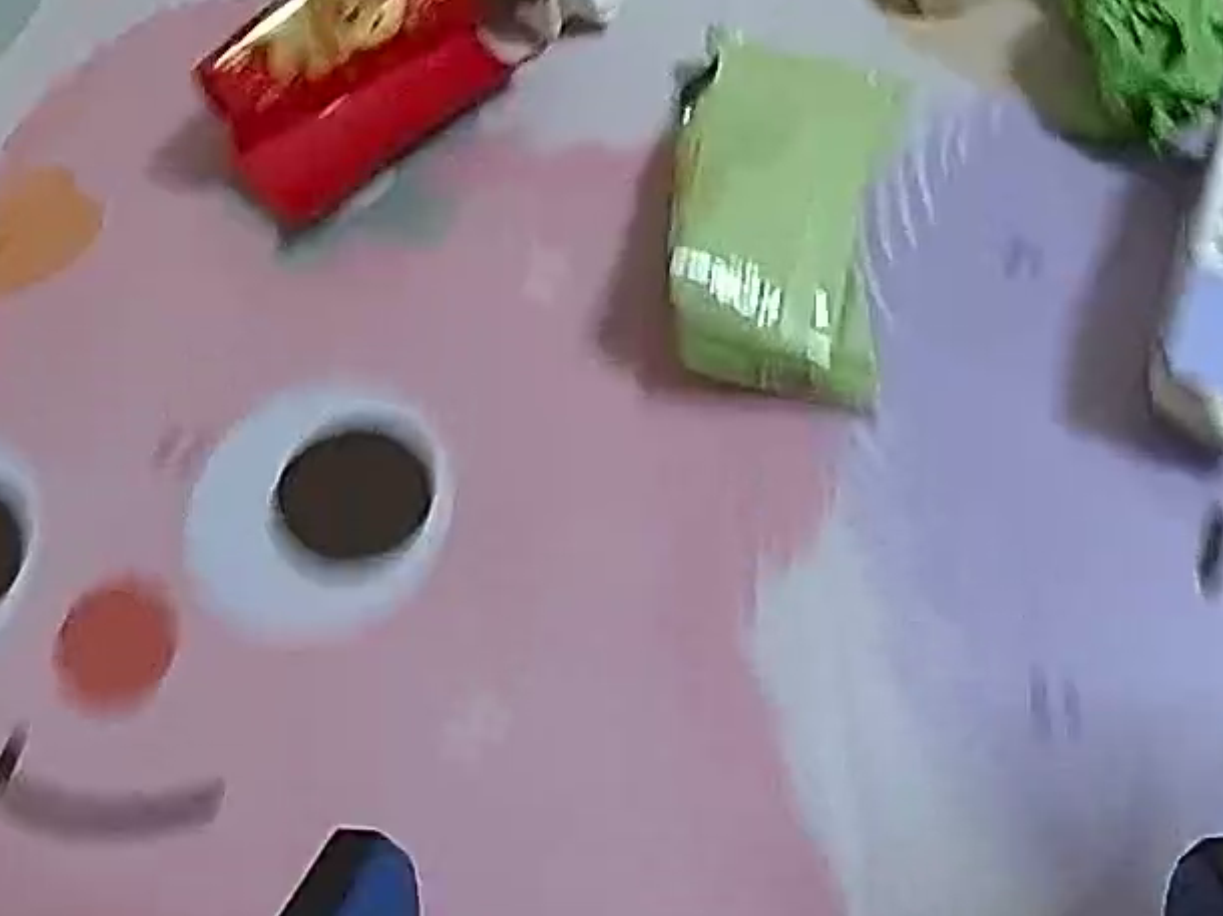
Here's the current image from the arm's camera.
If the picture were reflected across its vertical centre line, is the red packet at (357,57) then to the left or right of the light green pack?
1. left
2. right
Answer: 2
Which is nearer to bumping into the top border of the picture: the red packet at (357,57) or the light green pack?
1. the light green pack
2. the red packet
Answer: 2
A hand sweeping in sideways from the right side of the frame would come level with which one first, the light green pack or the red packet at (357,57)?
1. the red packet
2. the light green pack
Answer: 2
